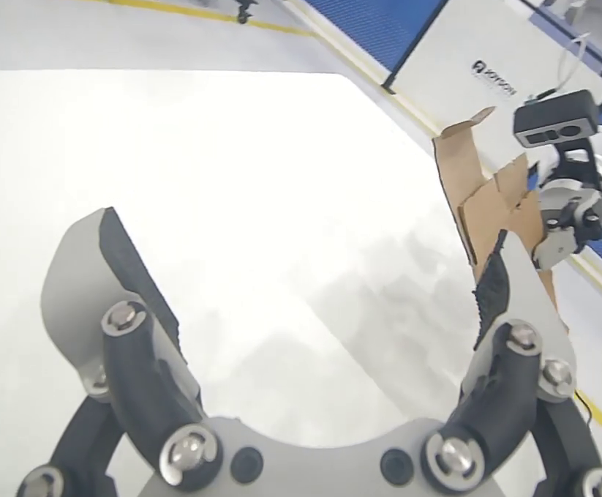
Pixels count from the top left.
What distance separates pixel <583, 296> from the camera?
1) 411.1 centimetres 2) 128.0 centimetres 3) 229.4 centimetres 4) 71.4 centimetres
3
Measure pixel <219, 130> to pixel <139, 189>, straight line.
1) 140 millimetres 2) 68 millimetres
1
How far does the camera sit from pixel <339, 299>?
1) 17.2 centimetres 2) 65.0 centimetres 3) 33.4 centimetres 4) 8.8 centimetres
3
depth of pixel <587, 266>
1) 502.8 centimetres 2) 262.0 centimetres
2
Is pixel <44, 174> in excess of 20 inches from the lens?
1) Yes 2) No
2
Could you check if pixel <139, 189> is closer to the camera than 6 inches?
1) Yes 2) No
2
